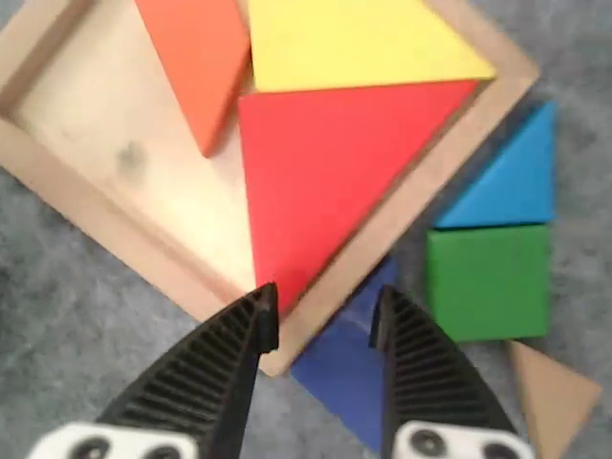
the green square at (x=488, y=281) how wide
3.6 cm

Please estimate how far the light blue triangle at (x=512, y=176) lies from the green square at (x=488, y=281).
3.3 cm

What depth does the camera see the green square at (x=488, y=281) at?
13.5 cm

